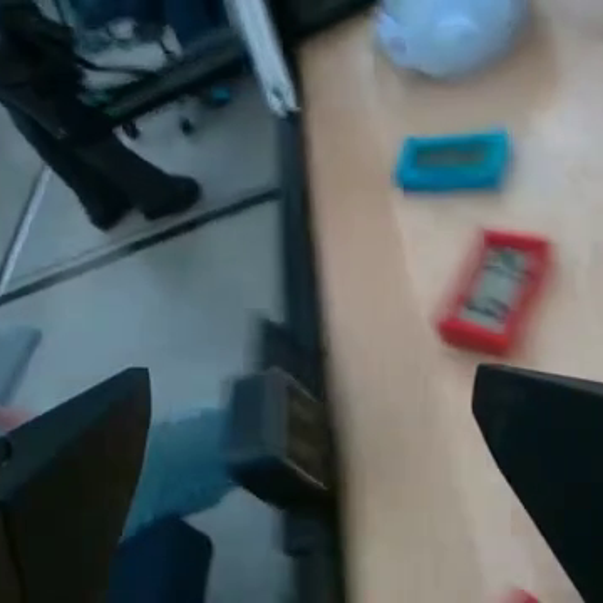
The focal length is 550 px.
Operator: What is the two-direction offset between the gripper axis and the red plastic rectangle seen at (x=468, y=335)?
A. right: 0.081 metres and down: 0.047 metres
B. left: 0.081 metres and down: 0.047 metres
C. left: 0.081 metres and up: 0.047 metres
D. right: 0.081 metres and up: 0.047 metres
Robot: A
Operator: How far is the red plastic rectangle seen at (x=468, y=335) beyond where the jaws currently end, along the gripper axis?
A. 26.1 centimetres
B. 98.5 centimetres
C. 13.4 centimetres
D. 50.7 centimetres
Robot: C
